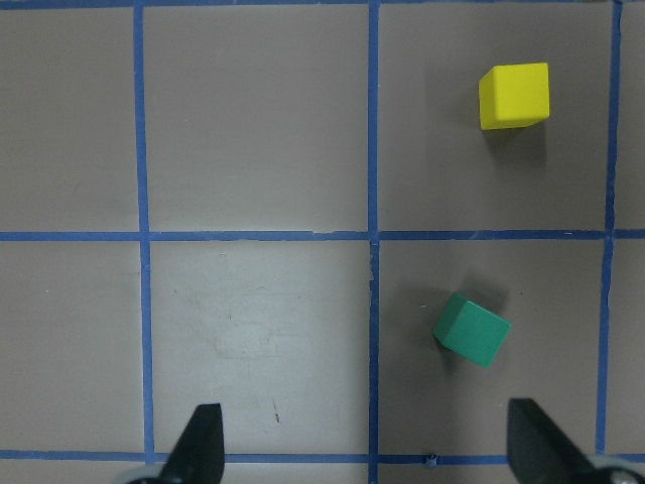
Depth reading at point column 259, row 333? Give it in mm.
Approximately 493 mm.
Let me know the depth of point column 472, row 66. Give it in mm.
Approximately 472 mm.
Measure how far point column 263, row 260 and point column 568, row 298 are from each other. Give it in mm.
Approximately 320 mm.
How much distance lies between point column 51, row 172 and point column 349, row 83, point to point? Give it in mm.
Approximately 321 mm.
What's the camera's distance to point column 349, row 83? Give it in mm.
Approximately 475 mm.
Estimate depth: point column 263, row 260. Give it in mm.
Approximately 488 mm.
What is the depth value of point column 412, row 201? Give it in mm.
Approximately 481 mm.
Work out how far point column 51, row 172 is from the camera's viewpoint. Give it in mm.
Approximately 485 mm.
